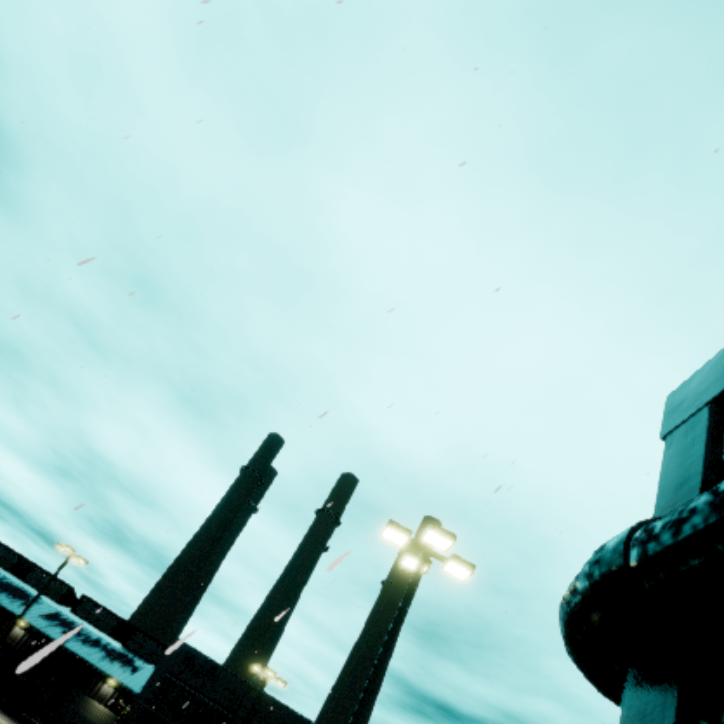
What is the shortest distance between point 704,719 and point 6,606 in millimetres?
48475

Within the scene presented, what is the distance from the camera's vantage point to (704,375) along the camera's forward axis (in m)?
9.19

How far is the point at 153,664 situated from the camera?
46.0 metres

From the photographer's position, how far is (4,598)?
131ft

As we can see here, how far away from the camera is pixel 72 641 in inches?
1546

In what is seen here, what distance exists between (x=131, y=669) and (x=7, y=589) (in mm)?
12952

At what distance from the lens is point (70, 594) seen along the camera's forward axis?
158 feet

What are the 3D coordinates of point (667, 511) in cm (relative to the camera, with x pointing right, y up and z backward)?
(408, -213, -794)

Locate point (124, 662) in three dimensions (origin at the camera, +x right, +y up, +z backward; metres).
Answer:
(-19.88, -25.17, -41.16)

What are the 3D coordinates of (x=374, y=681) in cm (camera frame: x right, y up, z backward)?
(23, -727, -1177)

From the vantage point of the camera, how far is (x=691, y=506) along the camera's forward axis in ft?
17.6

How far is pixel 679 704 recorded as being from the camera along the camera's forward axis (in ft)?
18.4

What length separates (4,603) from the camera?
39.0 meters

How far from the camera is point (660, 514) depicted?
8.05 metres
